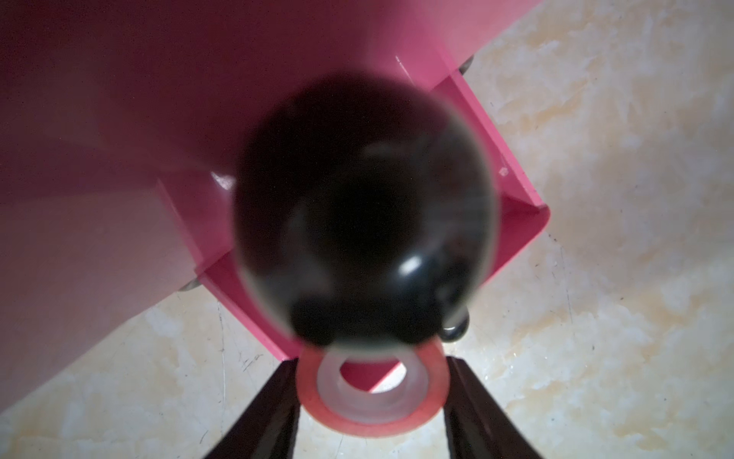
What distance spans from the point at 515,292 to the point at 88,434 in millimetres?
319

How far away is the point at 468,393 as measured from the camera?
0.242 ft

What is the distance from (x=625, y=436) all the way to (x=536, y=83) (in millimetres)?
276

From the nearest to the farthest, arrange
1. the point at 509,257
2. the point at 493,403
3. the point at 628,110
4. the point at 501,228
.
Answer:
the point at 493,403 → the point at 509,257 → the point at 501,228 → the point at 628,110

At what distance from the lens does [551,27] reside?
0.606 ft

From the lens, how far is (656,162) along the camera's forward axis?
19.8 centimetres

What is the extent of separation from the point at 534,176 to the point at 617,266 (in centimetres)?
9.8

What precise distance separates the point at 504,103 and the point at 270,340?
0.21 metres

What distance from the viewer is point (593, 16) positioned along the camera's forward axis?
187 mm

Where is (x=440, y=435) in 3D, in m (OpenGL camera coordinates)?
(0.055, -0.151, -0.199)

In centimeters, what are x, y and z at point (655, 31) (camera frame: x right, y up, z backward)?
(21.4, 13.7, -19.1)

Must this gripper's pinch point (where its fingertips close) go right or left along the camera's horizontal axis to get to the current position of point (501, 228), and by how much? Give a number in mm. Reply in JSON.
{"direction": "right", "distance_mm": 88}

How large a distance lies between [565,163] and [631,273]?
0.10 m

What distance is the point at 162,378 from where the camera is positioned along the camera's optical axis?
0.588 feet

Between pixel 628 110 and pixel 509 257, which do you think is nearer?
pixel 509 257

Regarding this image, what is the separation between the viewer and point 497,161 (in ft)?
0.51

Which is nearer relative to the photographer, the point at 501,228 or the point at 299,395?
the point at 299,395

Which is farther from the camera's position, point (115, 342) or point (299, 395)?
point (115, 342)

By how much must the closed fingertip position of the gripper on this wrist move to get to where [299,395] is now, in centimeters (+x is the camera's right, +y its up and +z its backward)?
(-2.4, -0.4, 0.6)

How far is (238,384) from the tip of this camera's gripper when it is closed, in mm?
140

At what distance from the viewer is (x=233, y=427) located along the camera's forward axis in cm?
6.4

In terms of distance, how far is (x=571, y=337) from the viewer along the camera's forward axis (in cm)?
20.3

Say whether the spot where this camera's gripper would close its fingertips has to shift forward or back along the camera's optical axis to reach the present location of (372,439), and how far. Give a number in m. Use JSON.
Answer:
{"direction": "forward", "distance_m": 0.099}

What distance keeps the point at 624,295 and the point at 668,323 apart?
0.05m

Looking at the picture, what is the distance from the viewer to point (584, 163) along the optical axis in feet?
0.64

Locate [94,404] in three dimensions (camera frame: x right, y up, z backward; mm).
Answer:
(-189, -115, -177)

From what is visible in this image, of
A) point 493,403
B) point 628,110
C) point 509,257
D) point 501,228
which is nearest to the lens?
point 493,403
